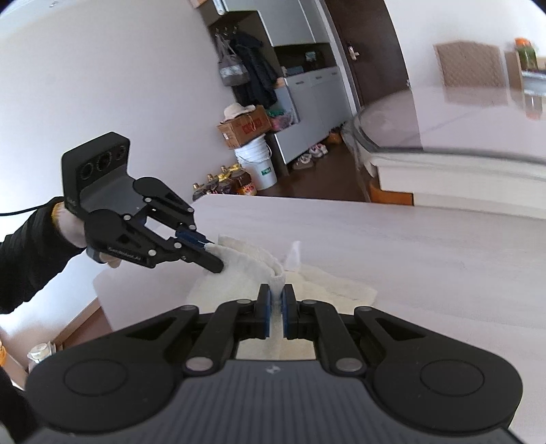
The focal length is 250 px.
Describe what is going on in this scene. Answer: A black gripper reaching in from the left is holding a piece of pale cloth over a white table, while another black gripper is in the foreground at the bottom. Behind the table, the room has a white bucket, a brown box, dark items hanging up and some things on the floor.
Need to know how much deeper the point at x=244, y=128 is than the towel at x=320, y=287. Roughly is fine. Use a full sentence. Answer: In this image, the point at x=244, y=128 is behind the towel at x=320, y=287 by roughly 1.8 m.
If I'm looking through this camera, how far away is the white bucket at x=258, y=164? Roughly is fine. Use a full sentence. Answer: From where the picture was taken, the white bucket at x=258, y=164 is about 2.2 m away.
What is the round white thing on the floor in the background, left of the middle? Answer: It is a white bucket.
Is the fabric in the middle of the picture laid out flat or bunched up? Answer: Bunched up and partly lifted
